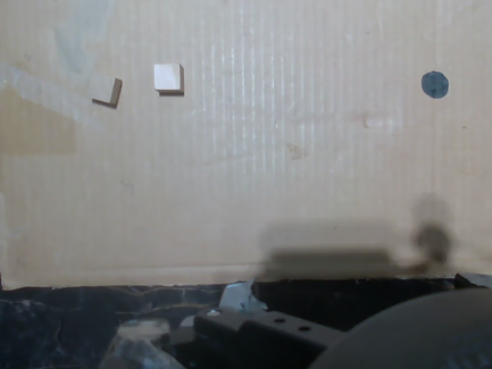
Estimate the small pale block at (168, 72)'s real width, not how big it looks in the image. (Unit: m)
0.021 m.

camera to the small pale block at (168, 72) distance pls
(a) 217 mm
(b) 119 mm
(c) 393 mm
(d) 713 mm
c

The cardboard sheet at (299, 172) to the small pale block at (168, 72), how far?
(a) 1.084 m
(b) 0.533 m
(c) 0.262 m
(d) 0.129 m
d

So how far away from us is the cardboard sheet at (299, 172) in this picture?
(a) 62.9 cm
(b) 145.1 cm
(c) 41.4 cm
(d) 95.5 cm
c

